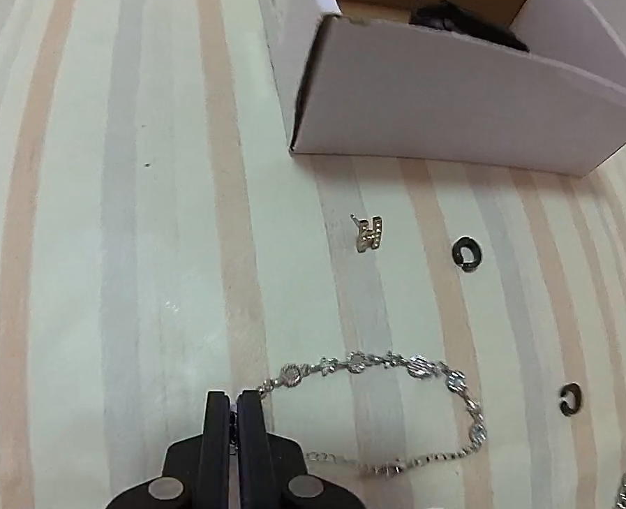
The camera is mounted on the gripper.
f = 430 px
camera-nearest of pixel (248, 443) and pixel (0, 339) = pixel (248, 443)
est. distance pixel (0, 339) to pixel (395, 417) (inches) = 6
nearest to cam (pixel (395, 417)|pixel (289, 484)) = pixel (289, 484)
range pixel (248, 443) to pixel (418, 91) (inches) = 5
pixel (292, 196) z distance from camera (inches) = 6
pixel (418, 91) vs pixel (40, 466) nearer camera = pixel (40, 466)
